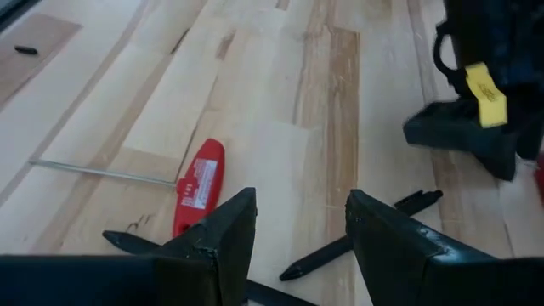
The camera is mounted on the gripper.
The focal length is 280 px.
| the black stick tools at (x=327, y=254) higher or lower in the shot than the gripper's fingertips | Lower. |
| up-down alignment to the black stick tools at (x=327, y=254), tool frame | Down by 0.067 m. |
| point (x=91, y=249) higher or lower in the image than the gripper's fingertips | Lower. |
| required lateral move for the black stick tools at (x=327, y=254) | Right. |
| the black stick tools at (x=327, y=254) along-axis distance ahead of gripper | 0.046 m. |
